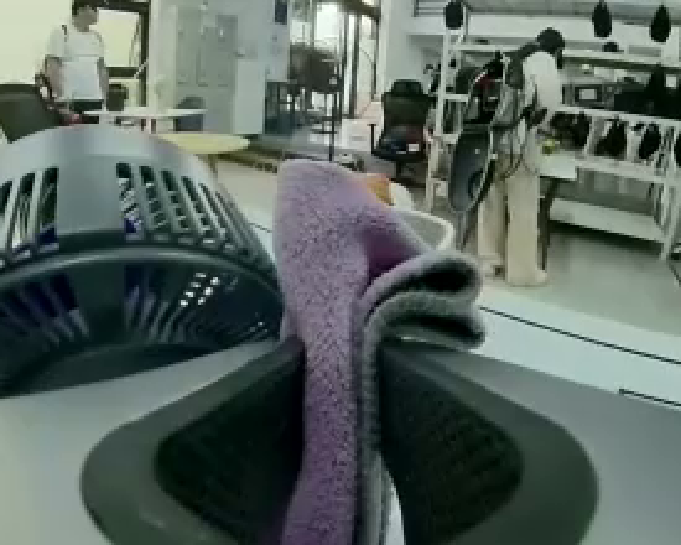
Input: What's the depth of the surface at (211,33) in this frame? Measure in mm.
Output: The depth is 3724mm.
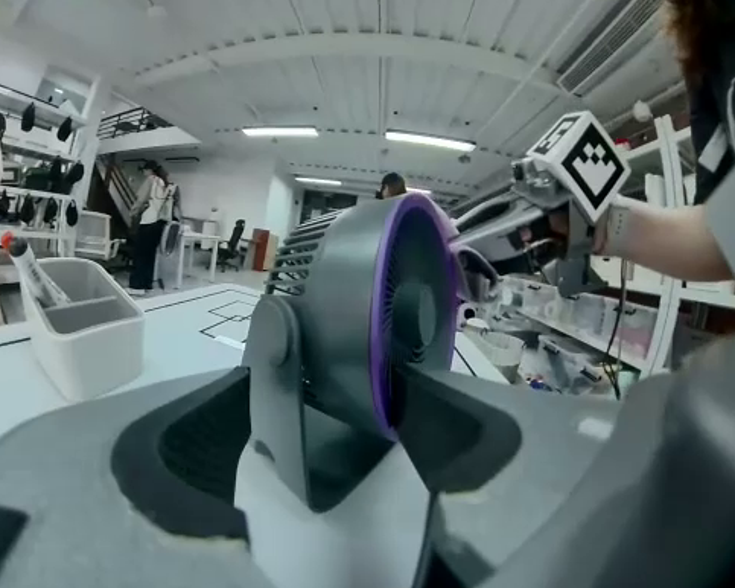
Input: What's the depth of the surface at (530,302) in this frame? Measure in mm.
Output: The depth is 2104mm.
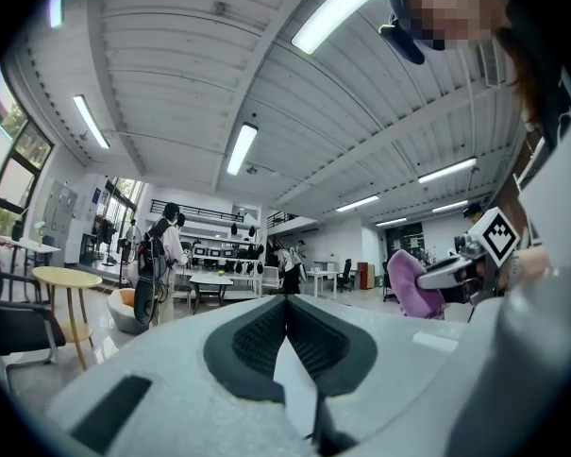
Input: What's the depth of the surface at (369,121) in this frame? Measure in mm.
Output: The depth is 1566mm.
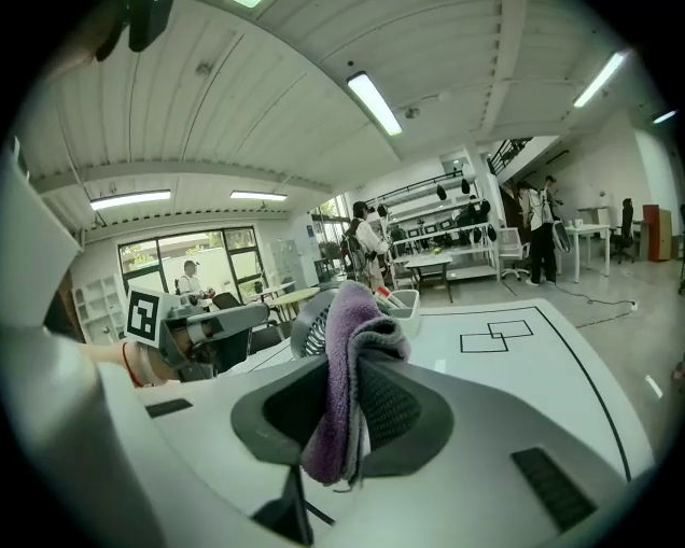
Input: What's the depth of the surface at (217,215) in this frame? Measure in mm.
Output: The depth is 3394mm.
